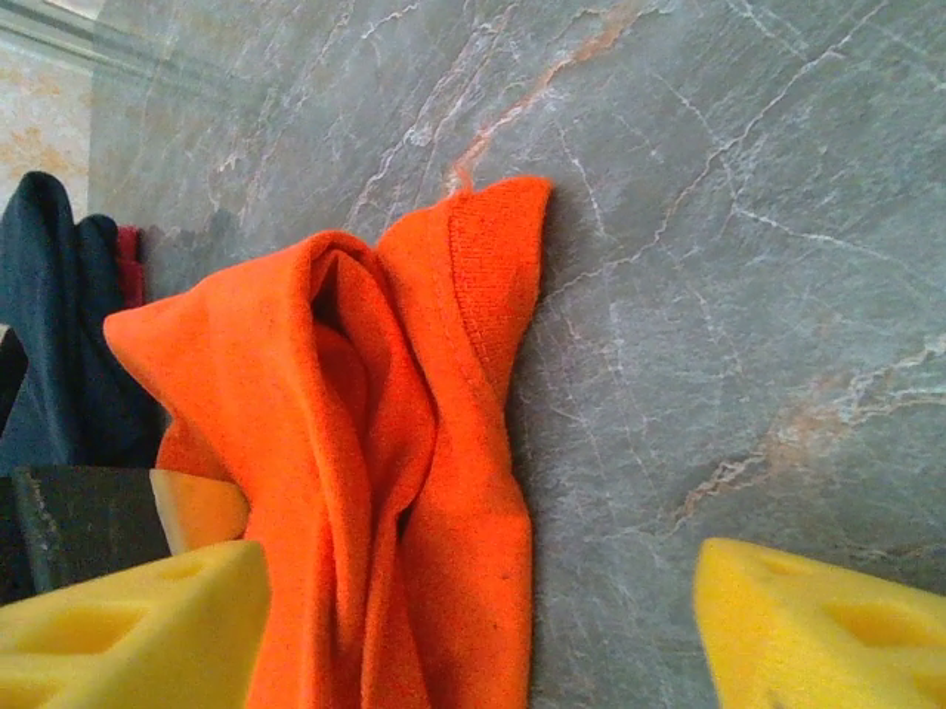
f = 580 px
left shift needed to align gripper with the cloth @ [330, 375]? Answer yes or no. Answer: Yes.
